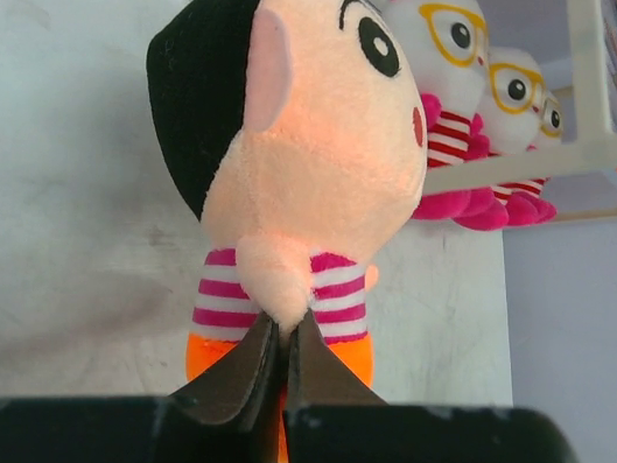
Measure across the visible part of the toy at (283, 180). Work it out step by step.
Actual size ~ 8.2 cm
Endpoints: (174, 180), (422, 180)
Size in the image = 422 - 174 = 248 px
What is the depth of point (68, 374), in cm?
20.7
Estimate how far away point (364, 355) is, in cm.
16.3
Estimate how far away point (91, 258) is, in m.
0.219
